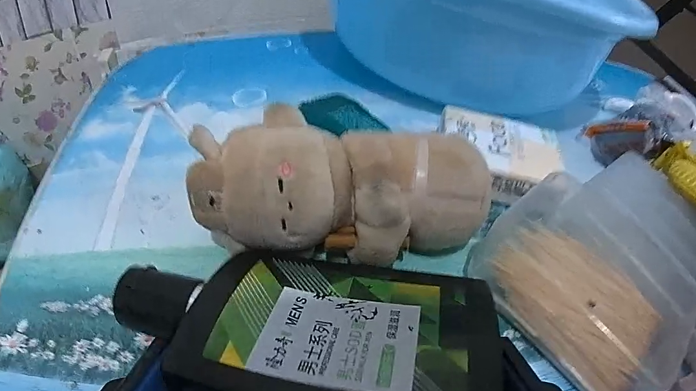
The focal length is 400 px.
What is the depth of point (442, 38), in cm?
17.4
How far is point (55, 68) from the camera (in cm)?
67.3
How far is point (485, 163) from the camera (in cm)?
13.6
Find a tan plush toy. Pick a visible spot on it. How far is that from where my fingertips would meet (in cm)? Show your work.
Where the fingertips would meet: pixel (329, 332), depth: about 13.1 cm
Tan plush toy: pixel (282, 184), depth: about 12.7 cm
Ahead = object depth - fingertip depth = 12.7 - 13.1 = -0.4 cm
Right of the fingertips: about -1.5 cm
Down from the fingertips: about -4.9 cm
Total distance = sqrt(ahead^2 + right^2 + down^2) = sqrt((-0.4)^2 + (-1.5)^2 + (-4.9)^2) = 5.1 cm
